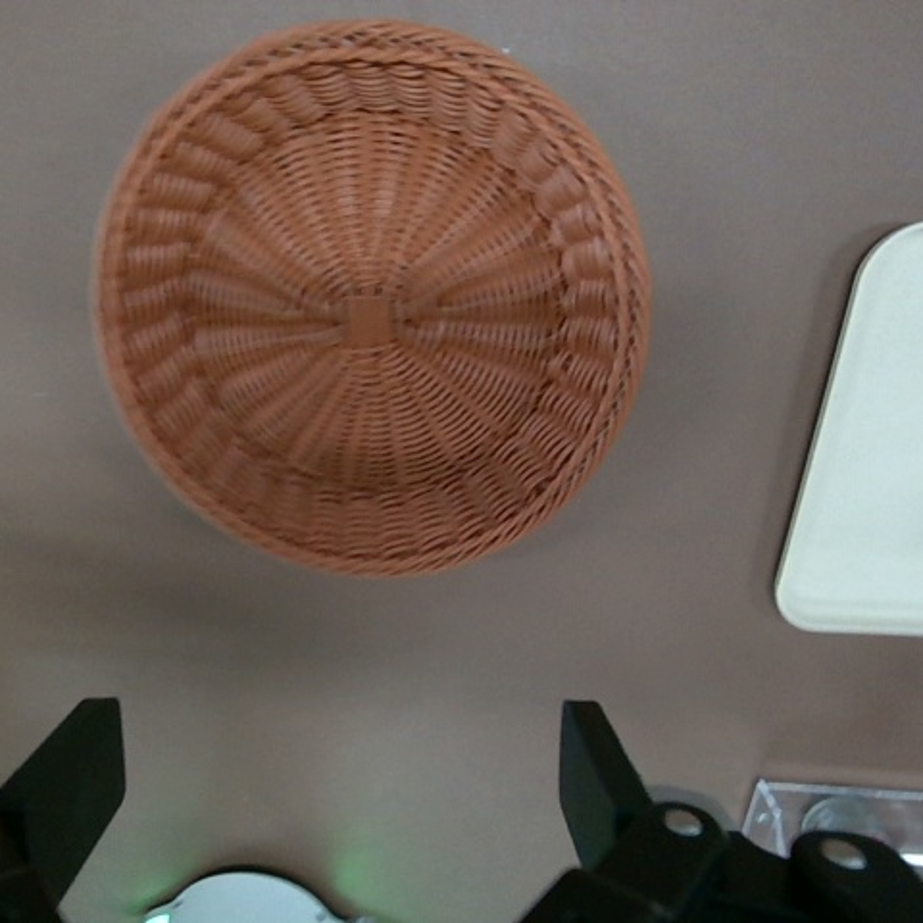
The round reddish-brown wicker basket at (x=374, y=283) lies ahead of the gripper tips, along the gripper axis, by 28.8 cm.
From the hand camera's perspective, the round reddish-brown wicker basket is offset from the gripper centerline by 11.4 cm up.
